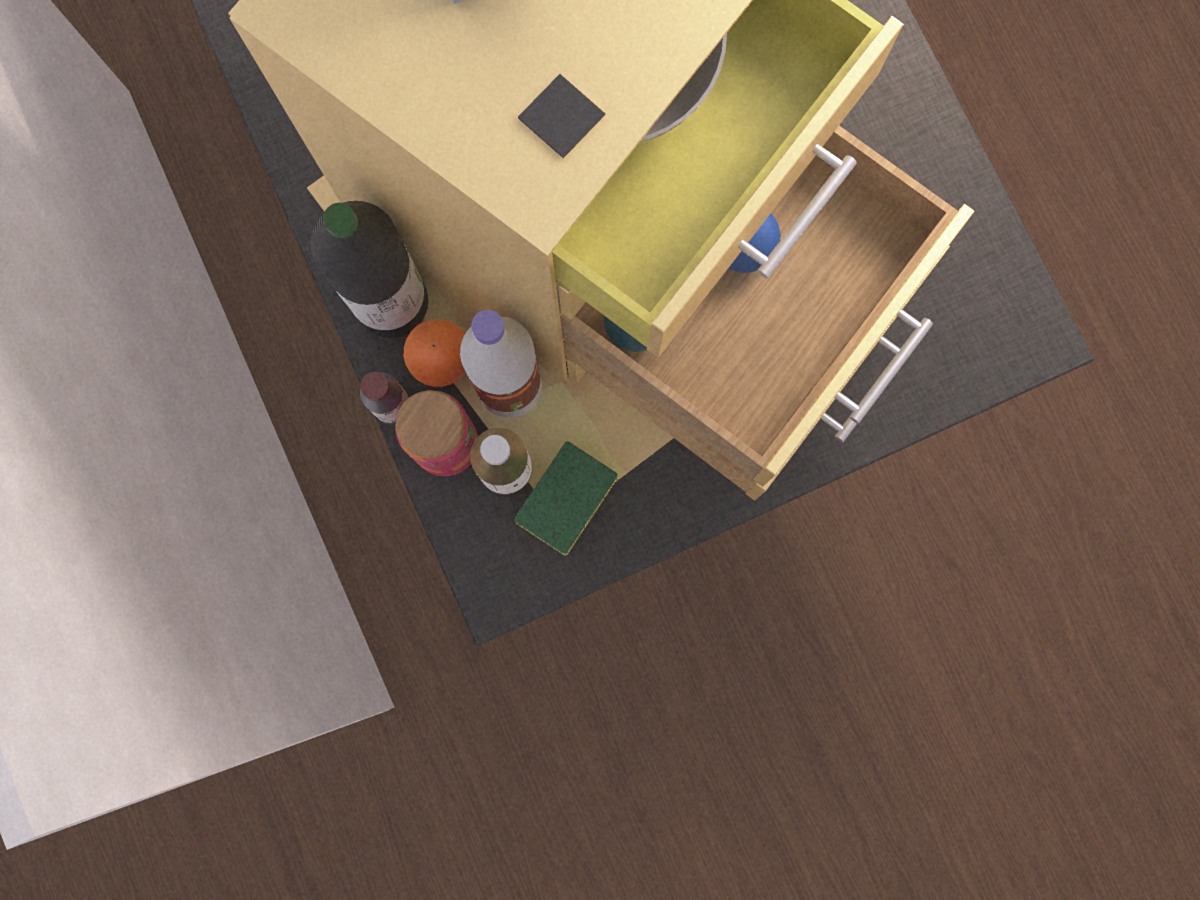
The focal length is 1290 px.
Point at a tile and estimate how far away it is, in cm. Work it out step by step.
Position in the image: (561, 115)
Opposite edges: (539, 94), (584, 136)
Apparent size = √((584 - 539)² + (136 - 94)²) = 62 px
Actual size ≈ 4.9 cm
Depth = focal length × actual size / apparent size = 1290 × 4.9 / 62 = 102.0 cm
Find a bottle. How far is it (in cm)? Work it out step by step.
Position in the image: (370, 267)
Opposite edges: (333, 287), (406, 250)
Apparent size = √((406 - 333)² + (287 - 250)²) = 82 px
Actual size ≈ 8.4 cm
Depth = focal length × actual size / apparent size = 1290 × 8.4 / 82 = 132.1 cm
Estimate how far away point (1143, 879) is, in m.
2.332
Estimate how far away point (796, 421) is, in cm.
121.4
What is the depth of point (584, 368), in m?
1.394
